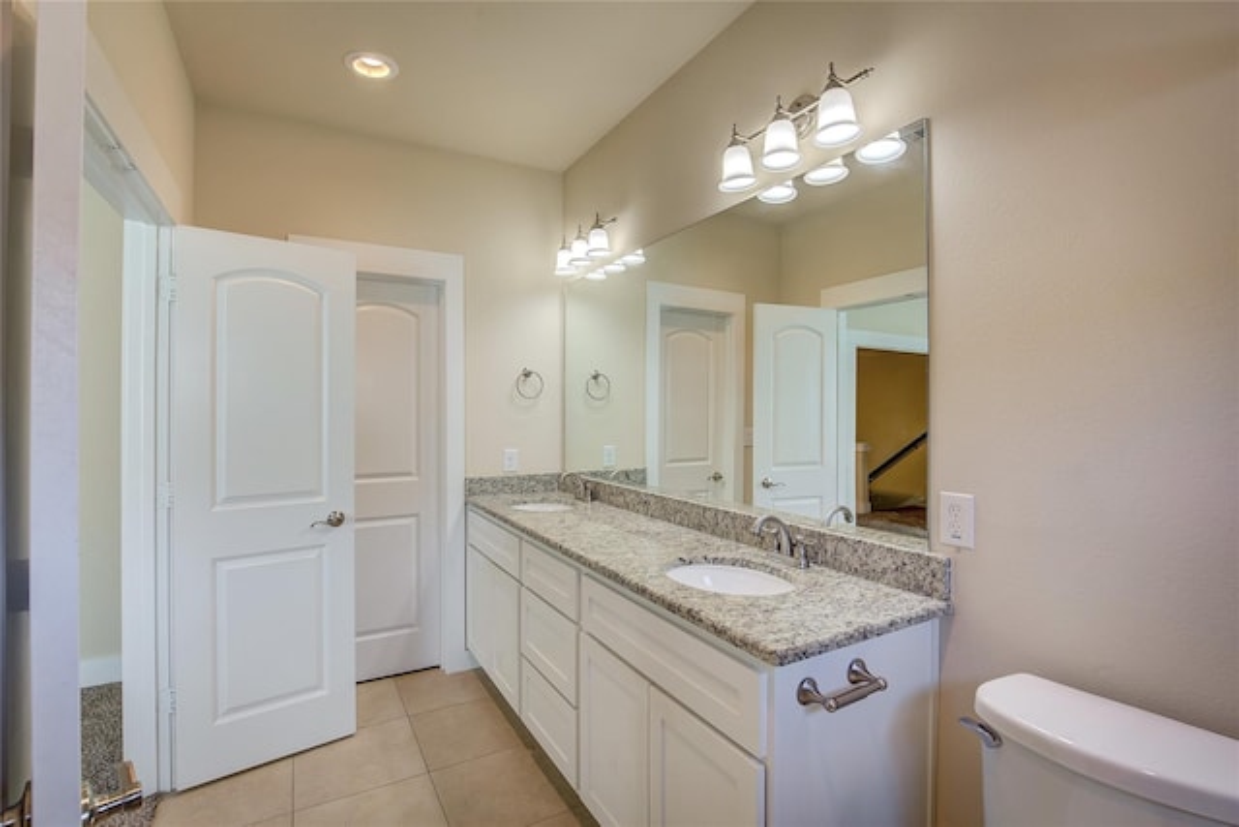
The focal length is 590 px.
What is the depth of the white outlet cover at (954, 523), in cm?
133.0
